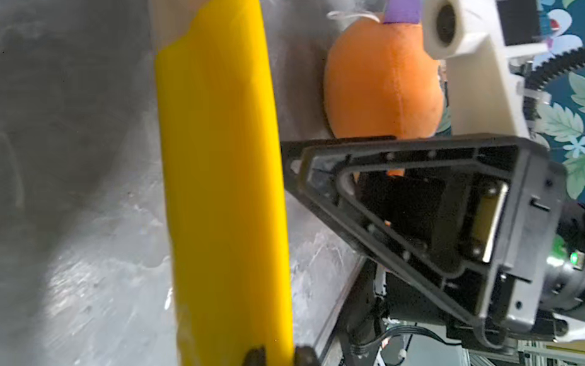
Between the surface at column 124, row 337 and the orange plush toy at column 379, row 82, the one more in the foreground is the surface at column 124, row 337.
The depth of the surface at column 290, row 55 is 324 millimetres.
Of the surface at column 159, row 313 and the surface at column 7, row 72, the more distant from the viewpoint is the surface at column 159, row 313.
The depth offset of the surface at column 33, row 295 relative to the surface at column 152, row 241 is -48 millimetres.
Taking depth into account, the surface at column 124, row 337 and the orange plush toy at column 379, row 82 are 220 millimetres apart.
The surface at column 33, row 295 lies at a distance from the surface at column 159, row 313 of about 65 millimetres.
